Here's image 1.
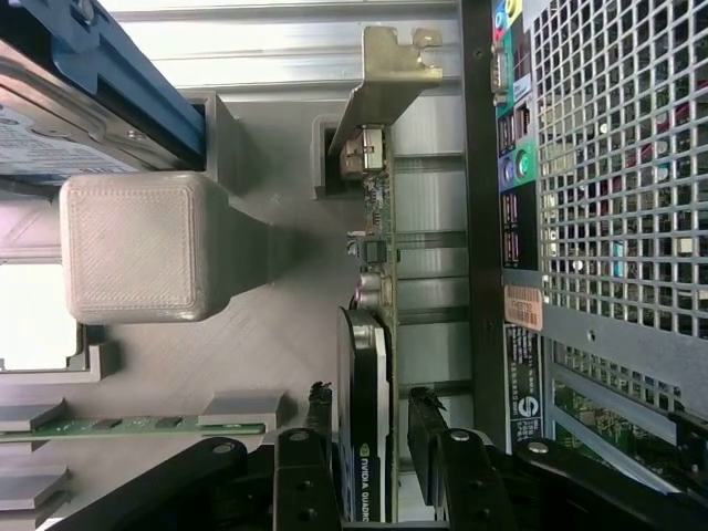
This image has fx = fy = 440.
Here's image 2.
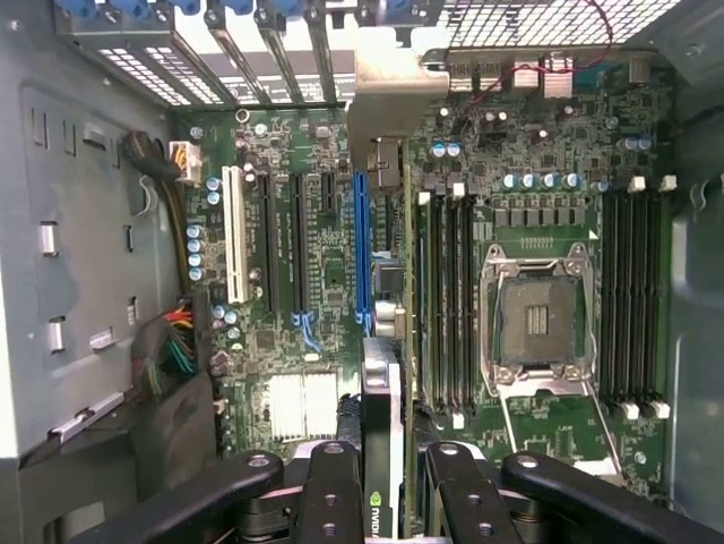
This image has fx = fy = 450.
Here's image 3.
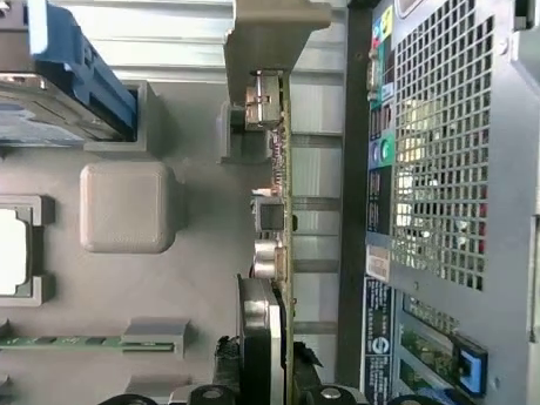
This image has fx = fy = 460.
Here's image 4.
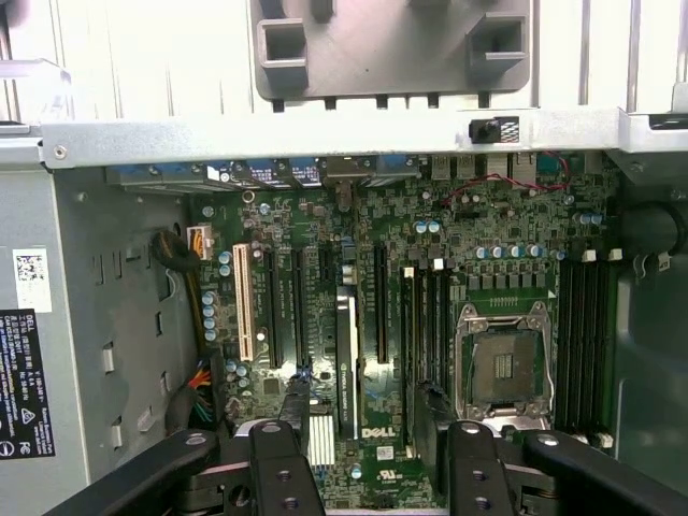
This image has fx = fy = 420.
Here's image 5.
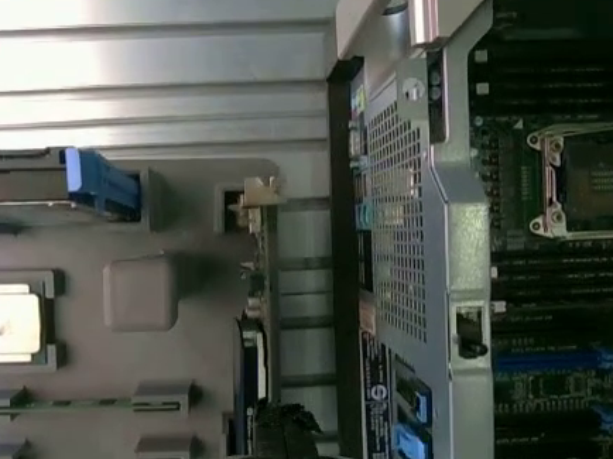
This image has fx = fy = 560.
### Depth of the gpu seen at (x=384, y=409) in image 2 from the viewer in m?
0.130

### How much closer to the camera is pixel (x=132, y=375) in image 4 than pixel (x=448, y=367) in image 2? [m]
0.075

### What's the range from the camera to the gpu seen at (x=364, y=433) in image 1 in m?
0.148

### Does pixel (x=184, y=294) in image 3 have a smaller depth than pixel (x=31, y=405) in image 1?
no

